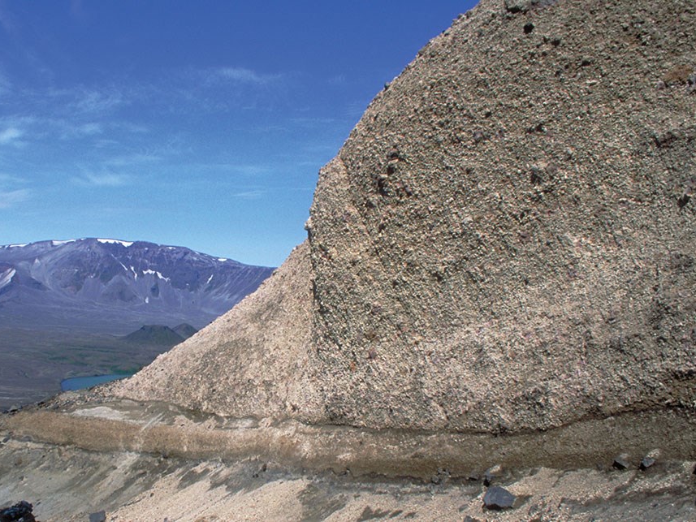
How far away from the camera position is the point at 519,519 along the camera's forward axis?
5.91 metres

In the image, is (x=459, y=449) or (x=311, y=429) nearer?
(x=459, y=449)

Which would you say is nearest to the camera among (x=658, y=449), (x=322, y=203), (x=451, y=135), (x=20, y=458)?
(x=658, y=449)

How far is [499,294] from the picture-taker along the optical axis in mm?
7965

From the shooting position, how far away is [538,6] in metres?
8.45

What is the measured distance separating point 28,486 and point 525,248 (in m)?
11.4

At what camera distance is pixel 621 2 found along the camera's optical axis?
7807mm

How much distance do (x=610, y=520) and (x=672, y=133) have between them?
14.3ft

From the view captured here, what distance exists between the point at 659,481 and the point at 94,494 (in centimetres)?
1008

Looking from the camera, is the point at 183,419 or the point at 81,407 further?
the point at 81,407

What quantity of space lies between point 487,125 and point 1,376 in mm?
61702

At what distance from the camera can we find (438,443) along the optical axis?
7.92m

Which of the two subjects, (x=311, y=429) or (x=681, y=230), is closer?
(x=681, y=230)

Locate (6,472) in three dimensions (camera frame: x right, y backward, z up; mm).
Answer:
(-7610, -14061, -4702)

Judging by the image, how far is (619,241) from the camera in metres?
7.13

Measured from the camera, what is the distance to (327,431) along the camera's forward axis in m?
9.24

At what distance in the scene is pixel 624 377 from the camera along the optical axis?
671 cm

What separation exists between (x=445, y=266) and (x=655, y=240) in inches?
106

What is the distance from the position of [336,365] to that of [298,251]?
3926 millimetres

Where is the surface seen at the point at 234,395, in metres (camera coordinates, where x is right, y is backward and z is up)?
(-2.04, -11.27, -2.42)

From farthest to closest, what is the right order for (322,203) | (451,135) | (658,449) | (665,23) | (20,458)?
1. (20,458)
2. (322,203)
3. (451,135)
4. (665,23)
5. (658,449)

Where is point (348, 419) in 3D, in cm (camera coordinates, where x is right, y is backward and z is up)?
(1, -911, -231)

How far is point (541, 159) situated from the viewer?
311 inches
